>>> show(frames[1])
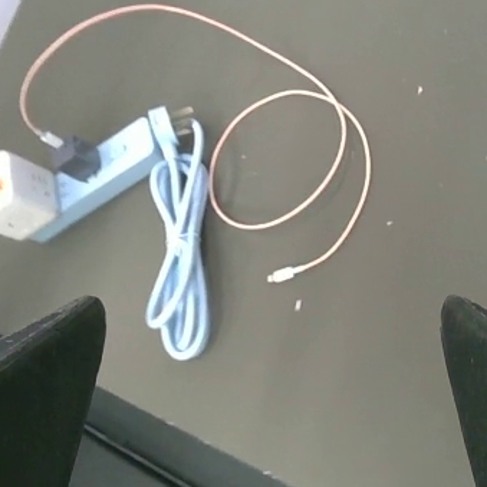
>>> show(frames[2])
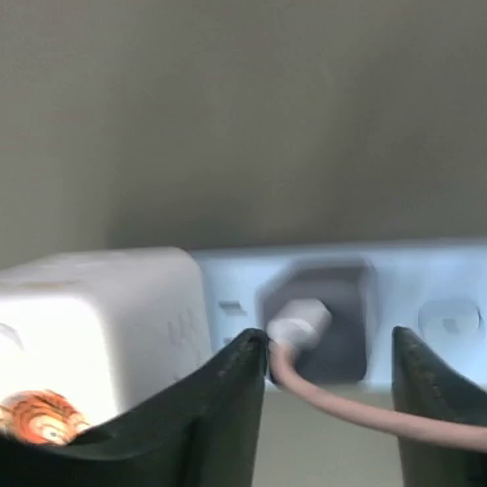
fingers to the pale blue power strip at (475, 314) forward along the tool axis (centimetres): 1.1
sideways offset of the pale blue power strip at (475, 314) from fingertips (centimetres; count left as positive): -4.5
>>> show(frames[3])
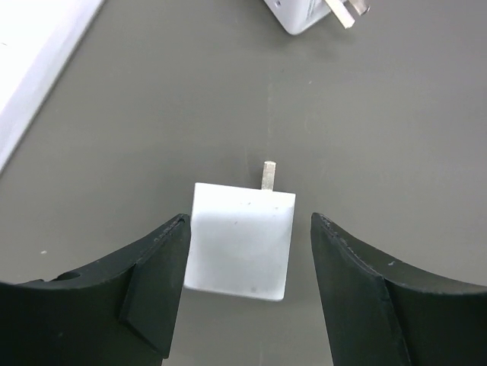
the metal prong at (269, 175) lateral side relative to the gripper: right
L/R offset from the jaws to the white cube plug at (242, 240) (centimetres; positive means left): 0.3
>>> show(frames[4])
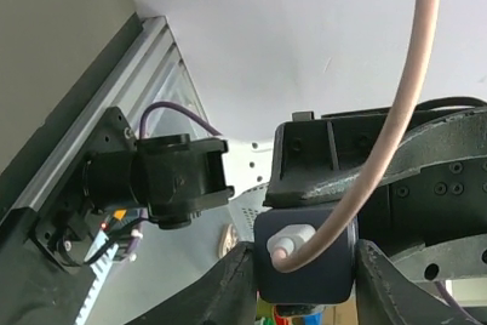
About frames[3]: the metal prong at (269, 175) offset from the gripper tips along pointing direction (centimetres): 3.0
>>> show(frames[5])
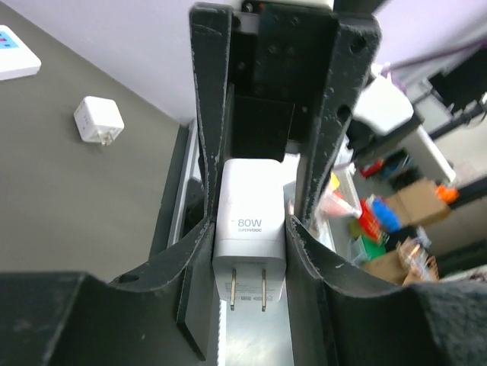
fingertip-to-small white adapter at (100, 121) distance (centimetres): 43.4
